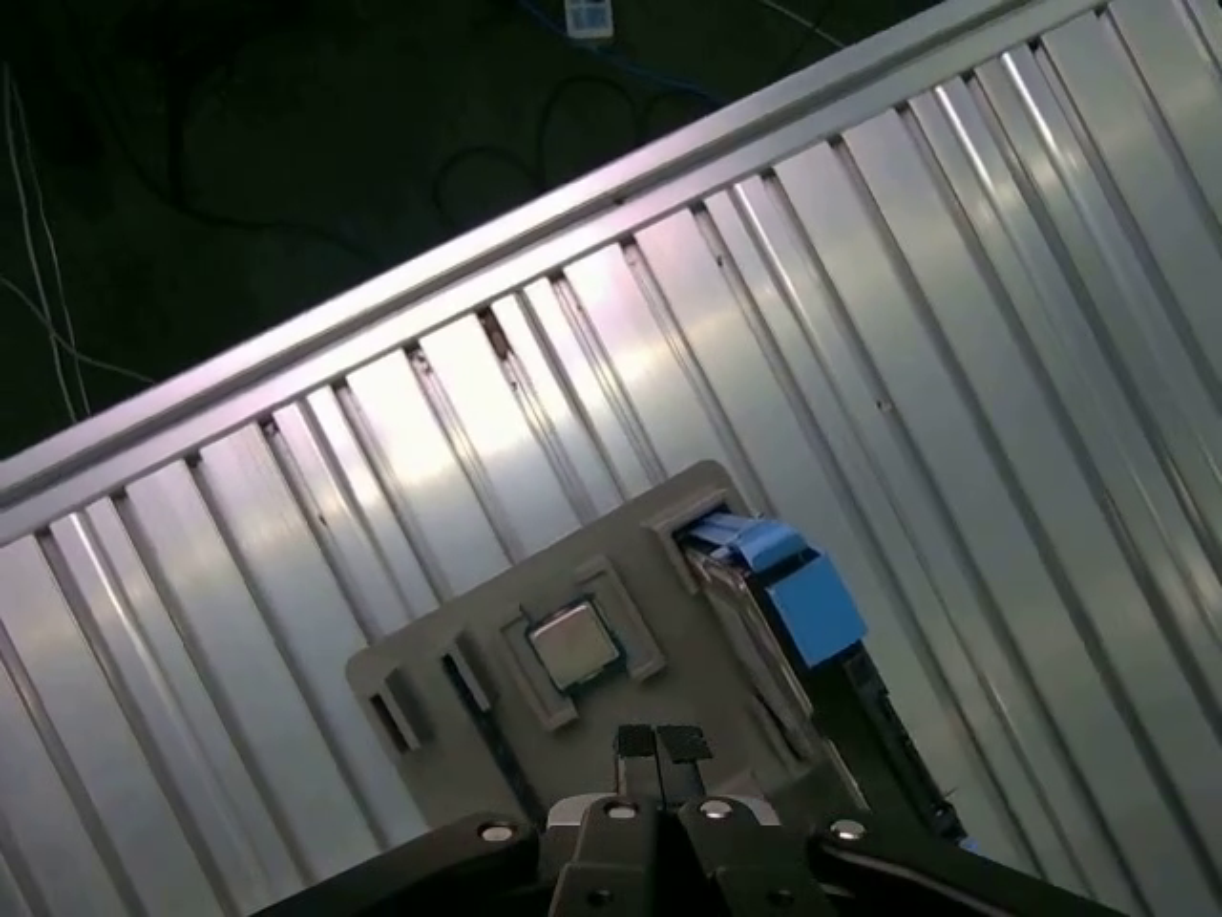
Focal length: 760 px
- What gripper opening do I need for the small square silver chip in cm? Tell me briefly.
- Approximately 3.4 cm.
